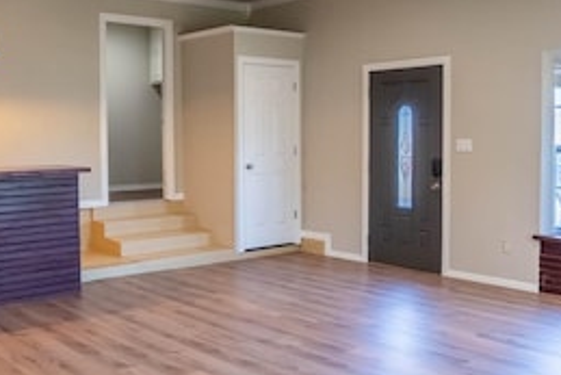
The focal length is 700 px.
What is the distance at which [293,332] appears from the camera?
485 cm

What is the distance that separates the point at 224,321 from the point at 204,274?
5.53 feet

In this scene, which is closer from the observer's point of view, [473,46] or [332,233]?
[473,46]

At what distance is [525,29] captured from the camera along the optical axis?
607cm

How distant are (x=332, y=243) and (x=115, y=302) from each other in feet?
9.65

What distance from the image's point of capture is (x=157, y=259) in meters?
6.92

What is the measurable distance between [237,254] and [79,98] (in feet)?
7.71

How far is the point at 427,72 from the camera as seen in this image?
6.80 meters

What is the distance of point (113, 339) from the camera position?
4.64 m

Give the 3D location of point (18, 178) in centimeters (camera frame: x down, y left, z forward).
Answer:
(-7, 214, 556)

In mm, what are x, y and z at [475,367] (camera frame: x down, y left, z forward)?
(1034, -1113, 4184)

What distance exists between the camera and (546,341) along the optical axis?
472 cm

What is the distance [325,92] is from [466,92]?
176cm

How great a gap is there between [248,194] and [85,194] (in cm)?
173

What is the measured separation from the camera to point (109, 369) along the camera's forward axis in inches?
160

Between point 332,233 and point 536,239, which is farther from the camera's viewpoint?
point 332,233

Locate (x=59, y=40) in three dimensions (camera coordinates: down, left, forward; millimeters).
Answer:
(-1520, 2285, 7023)

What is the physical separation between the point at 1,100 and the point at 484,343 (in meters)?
4.87

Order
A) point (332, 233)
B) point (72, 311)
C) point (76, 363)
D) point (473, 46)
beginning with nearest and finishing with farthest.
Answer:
point (76, 363) < point (72, 311) < point (473, 46) < point (332, 233)

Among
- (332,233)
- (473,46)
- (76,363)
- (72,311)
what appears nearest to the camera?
(76,363)

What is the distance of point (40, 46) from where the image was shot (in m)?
6.89

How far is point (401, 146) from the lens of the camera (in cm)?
710

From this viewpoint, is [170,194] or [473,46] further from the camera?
[170,194]
